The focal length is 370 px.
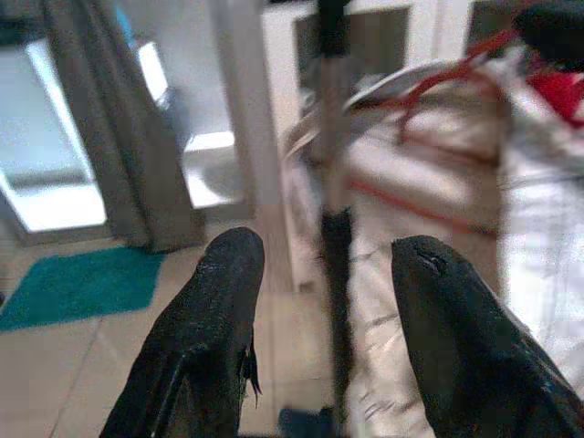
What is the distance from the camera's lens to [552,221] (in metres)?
0.230

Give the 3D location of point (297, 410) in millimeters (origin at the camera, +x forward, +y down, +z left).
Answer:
(883, 450, -4)

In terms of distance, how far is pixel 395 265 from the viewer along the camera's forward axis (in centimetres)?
9.6

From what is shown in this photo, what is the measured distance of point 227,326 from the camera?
0.207 feet

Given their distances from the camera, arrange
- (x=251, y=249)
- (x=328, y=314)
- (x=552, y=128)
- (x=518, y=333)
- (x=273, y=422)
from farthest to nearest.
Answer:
(x=273, y=422)
(x=328, y=314)
(x=552, y=128)
(x=251, y=249)
(x=518, y=333)

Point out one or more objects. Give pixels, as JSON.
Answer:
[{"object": "red hanger", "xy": [438, 78]}]

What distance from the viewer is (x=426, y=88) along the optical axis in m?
0.279

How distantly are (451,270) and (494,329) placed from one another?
0.58 inches

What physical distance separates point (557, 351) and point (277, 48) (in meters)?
0.718

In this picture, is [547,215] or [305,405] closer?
[547,215]

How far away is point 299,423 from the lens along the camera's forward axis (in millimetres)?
843

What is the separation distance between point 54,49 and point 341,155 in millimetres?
992

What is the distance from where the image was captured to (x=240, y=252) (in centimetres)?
8.3

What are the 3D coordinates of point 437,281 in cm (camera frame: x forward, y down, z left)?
(7.4, 1.2, -2.8)

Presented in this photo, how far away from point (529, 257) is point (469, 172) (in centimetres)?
7.9

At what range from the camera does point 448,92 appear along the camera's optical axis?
272mm

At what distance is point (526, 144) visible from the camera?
23.0 cm

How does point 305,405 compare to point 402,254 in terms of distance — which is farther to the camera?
point 305,405
